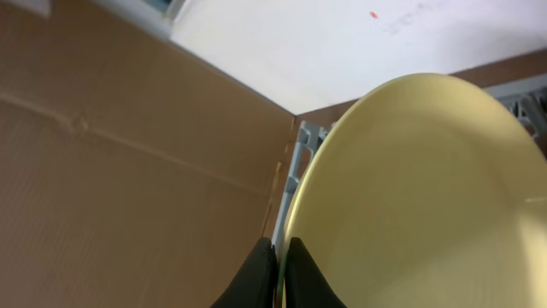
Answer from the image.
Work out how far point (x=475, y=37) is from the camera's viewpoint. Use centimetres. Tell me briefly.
Point (x=475, y=37) lies at roughly 36.3 cm from the camera.
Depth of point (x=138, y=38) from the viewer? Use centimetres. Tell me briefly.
Relative to the camera, point (x=138, y=38) sits at a depth of 53.3 cm.
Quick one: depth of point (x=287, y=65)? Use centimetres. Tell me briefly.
The z-distance from the camera to point (x=287, y=65) is 53.9 cm.
